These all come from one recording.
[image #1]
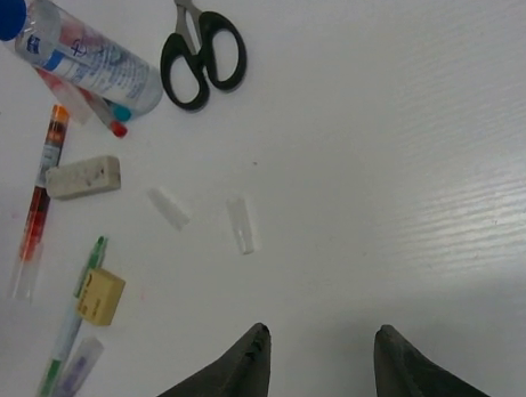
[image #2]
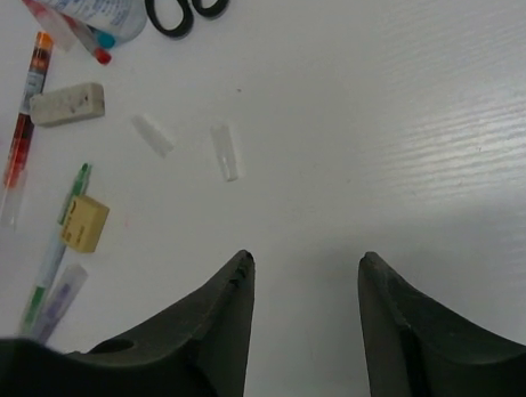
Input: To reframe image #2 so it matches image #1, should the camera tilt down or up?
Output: up
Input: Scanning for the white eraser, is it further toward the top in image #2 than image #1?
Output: yes
